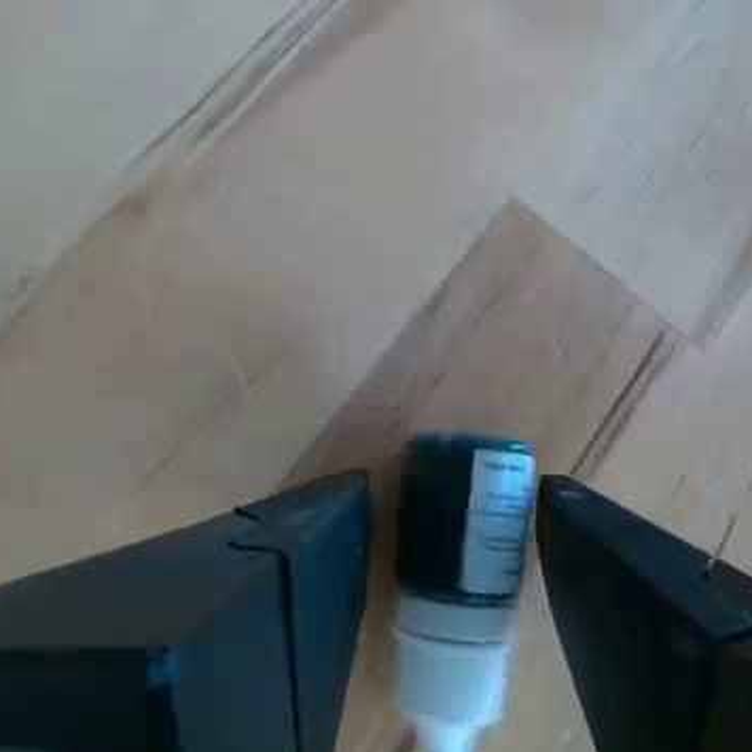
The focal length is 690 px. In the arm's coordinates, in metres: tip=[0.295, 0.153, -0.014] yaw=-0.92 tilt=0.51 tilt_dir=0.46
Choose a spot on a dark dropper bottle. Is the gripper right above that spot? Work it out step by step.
Dark dropper bottle: pixel (462, 528)
Going straight down, the gripper lands at: (462, 500)
Offset right in the picture ≈ -0.004 m
Offset up in the picture ≈ -0.003 m
Picture right, in the arm's axes = (cos(yaw), sin(yaw)) = (cos(-0.92), sin(-0.92)) = (0.606, -0.796)
Picture up, in the arm's axes = (-sin(yaw), cos(yaw)) = (0.796, 0.606)
Move = offset right × picture right + offset up × picture up = -0.004 × (0.606, -0.796) + (-0.003) × (0.796, 0.606) = (-0.005, 0.001) m
Target = tip + move = (0.295, 0.153) + (-0.005, 0.001) = (0.290, 0.154) m
Distance to move = √((-0.005)² + 0.001²) = 0.005 m
Lined up (within 0.02 m)? 0.005 < 0.02, so yes
